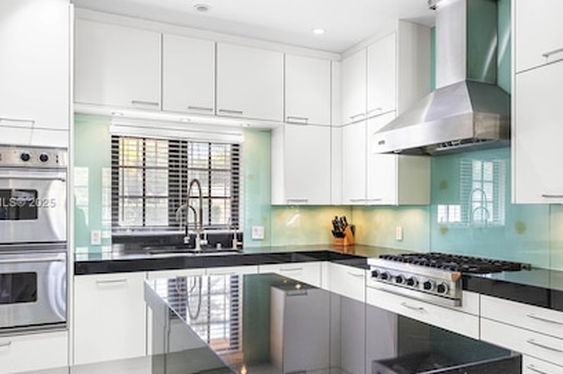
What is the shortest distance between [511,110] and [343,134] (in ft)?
6.09

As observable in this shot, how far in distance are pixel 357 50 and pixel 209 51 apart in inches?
50.5

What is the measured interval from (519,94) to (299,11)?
1.73 meters

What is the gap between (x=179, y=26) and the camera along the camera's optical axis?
390 centimetres

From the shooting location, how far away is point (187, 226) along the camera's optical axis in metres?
4.23

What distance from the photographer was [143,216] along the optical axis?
4.10 meters

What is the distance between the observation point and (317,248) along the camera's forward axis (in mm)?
4329

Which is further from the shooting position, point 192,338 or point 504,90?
point 504,90

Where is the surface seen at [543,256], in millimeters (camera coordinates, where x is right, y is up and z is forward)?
(1598, -424, 2774)

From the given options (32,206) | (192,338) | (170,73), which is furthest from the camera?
(170,73)

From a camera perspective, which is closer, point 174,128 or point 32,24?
point 32,24

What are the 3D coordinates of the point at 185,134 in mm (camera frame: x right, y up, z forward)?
(-824, 456, 4237)

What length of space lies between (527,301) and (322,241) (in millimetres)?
2677

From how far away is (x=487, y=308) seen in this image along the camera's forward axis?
240cm

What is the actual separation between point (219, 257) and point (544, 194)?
7.52 ft

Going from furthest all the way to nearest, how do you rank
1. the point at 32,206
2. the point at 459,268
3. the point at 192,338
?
the point at 32,206 > the point at 459,268 > the point at 192,338

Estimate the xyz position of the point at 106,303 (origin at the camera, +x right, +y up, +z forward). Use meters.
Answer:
(-1.19, -0.80, 3.36)

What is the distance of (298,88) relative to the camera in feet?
14.1

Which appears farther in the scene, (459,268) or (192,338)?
(459,268)

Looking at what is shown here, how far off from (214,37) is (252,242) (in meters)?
1.82

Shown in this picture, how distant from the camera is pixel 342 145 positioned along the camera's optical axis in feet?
14.5

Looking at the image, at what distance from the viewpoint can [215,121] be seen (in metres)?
4.21

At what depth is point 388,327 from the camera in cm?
129
